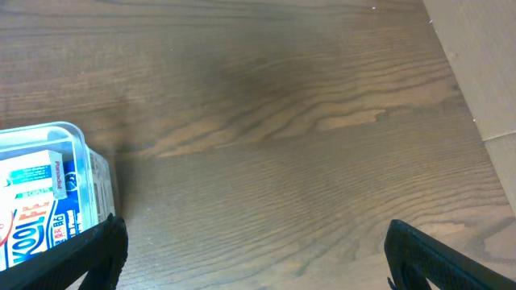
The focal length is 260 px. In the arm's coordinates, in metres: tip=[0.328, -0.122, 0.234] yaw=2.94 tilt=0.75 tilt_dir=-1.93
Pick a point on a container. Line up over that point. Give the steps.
Container: at (24, 246)
Spot straight below the gripper: (227, 231)
Error right in the image ~ -0.204 m
Error up in the image ~ -0.017 m
Image right, in the arm's axes = (cos(yaw), sin(yaw)) = (cos(2.94), sin(2.94)) = (-0.980, 0.200)
Image up, in the arm's axes = (-sin(yaw), cos(yaw)) = (-0.200, -0.980)
Move = error right * image right + error up * image up = -0.204 * (-0.980, 0.200) + (-0.017) * (-0.200, -0.980) = (0.203, -0.024) m
Target = tip + move = (0.328, -0.122) + (0.203, -0.024) = (0.531, -0.146) m
Length of the move = sqrt(0.203**2 + (-0.024)**2) = 0.204 m
Lined up before the move (within 0.02 m)? 0.204 >= 0.02, so no
